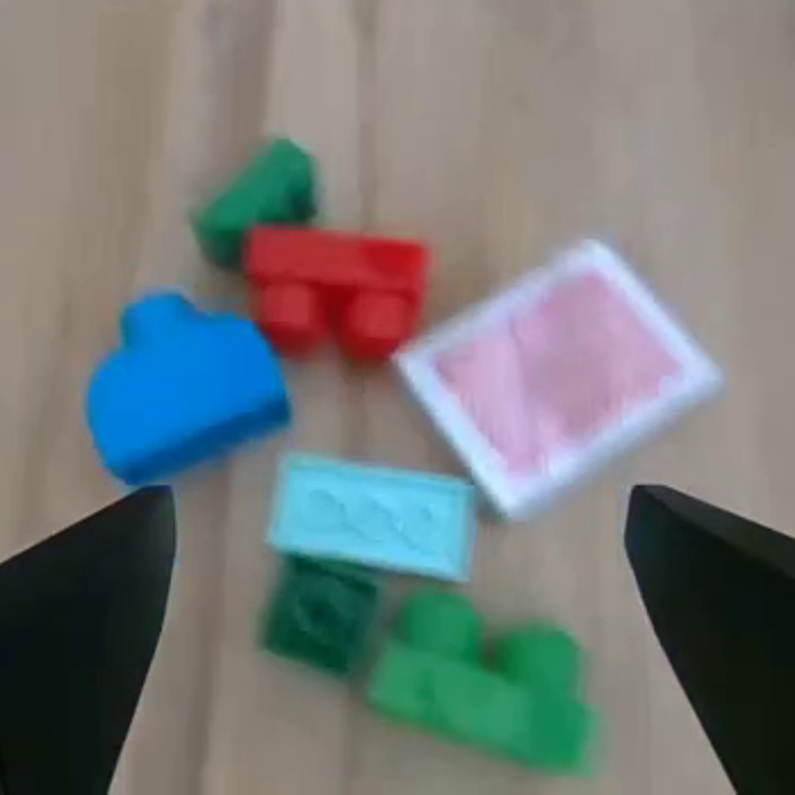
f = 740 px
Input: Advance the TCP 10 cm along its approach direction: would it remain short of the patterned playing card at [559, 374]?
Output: Yep
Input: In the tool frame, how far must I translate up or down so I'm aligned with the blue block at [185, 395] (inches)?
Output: 1.2 in down
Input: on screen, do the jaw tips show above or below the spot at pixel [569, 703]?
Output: Above
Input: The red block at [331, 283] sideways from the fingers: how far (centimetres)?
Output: 1.0 cm left
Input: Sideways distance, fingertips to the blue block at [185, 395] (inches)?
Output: 2.3 in left
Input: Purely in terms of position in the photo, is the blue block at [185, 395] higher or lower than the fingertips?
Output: Higher
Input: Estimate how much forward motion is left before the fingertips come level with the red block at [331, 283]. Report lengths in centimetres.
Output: 15.5 cm
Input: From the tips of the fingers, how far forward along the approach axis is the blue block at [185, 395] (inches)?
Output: 5.0 in
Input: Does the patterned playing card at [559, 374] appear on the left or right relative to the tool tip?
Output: Right
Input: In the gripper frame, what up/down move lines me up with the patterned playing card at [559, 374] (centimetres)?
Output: 2.8 cm down
